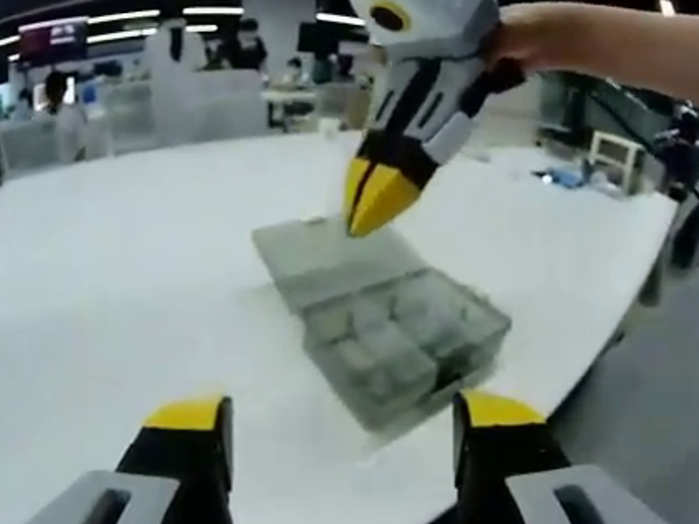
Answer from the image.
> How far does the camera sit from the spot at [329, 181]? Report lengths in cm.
77.7 cm.
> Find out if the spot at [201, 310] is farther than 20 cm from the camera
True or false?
True.
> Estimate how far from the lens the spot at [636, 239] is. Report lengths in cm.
64.6 cm.
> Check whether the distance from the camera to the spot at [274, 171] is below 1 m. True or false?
True.
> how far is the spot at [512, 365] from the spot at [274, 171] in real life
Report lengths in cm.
68.9 cm.
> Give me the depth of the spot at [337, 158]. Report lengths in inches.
38.2 in.
